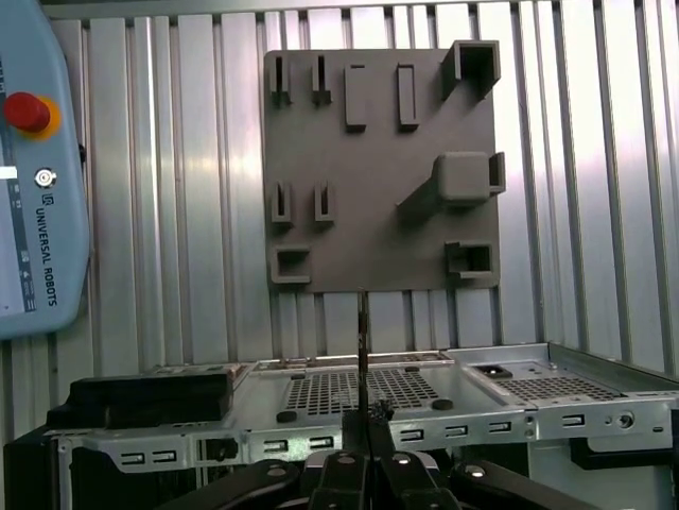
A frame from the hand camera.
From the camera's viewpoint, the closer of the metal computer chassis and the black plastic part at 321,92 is the metal computer chassis.
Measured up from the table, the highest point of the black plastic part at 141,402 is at 15 cm.
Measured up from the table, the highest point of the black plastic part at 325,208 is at 3 cm.
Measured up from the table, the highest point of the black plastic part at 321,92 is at 3 cm.
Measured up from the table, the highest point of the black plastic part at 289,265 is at 4 cm.
